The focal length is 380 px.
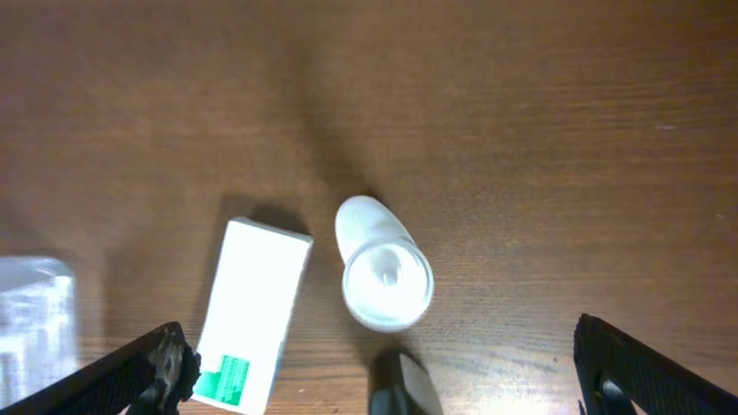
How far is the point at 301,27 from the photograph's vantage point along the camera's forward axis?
25.8 centimetres

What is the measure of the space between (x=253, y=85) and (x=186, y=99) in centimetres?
4.8

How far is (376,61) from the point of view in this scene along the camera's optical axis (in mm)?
258

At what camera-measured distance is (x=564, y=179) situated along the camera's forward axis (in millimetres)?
260

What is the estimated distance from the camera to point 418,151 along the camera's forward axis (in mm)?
260

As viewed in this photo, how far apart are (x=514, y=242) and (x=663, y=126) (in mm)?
131

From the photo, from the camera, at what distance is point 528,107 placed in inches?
10.16

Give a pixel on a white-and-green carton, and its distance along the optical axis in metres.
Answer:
(250, 314), 0.240 metres

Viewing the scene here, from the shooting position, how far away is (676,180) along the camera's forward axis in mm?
259

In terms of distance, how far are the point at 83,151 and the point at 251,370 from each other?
0.19 meters

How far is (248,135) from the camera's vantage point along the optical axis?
0.26 metres

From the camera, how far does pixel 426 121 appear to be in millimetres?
259

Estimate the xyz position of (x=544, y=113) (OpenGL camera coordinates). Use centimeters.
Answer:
(12.4, 6.4, -25.8)

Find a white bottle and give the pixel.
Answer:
(383, 274)

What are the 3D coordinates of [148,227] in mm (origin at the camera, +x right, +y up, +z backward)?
(-155, -15, -264)

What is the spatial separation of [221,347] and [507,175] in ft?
0.73
